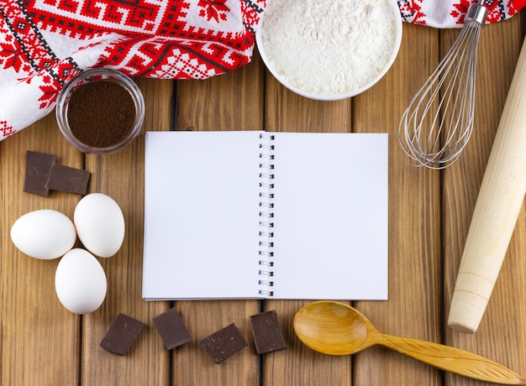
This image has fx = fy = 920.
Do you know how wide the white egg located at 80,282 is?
4.4cm

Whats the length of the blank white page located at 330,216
14.6cm

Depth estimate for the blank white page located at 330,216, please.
82.9cm

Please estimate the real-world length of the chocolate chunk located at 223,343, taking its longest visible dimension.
3.5cm

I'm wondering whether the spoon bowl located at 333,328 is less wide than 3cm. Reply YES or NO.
NO

